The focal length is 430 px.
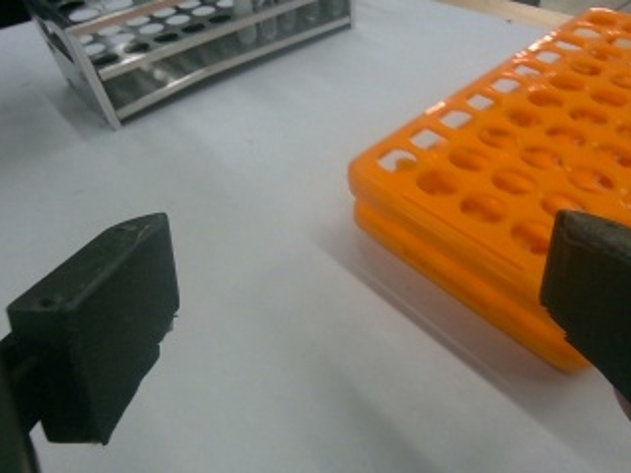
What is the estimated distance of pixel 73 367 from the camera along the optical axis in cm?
6.6

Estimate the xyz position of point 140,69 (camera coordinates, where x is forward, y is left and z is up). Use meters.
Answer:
(0.312, 0.126, 0.120)

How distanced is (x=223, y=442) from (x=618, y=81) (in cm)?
26.4

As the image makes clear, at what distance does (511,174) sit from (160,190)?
0.20 meters

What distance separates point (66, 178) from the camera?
11.14 inches

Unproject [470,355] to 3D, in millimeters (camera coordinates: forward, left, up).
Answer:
(178, -65, -50)

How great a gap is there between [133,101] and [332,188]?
171mm

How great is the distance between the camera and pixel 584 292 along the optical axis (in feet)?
0.27

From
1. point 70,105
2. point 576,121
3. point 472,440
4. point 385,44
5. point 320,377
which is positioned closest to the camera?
point 472,440

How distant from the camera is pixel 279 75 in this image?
0.36 meters

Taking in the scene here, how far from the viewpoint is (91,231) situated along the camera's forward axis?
0.25 m

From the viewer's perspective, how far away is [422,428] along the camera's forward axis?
0.16 metres

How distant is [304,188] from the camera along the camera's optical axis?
0.846 feet

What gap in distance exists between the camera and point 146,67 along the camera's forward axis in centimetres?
31.4

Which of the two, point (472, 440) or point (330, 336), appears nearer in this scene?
point (472, 440)

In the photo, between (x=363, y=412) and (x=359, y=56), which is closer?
(x=363, y=412)

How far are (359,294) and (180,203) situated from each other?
124 mm

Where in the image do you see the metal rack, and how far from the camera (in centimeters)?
(198, 50), 33.0 centimeters
